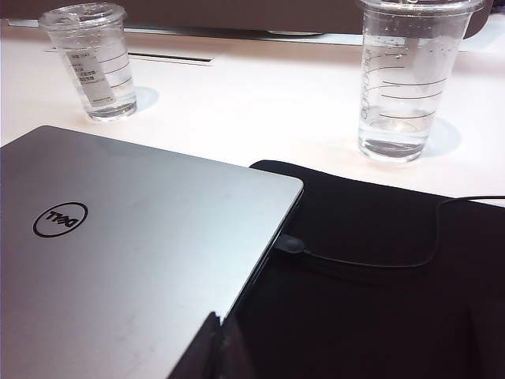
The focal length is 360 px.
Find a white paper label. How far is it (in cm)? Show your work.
Position in the image: (84, 63)
Edges: (79, 50), (104, 104)
Size in the image = √((104 - 79)² + (104 - 50)²) = 60 px
Physical size ≈ 6.7 cm
Depth = focal length × physical size / size in the image = 360 × 6.7 / 60 = 40.2 cm
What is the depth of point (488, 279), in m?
0.23
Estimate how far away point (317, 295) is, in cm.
23.2
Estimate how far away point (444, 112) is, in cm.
43.7
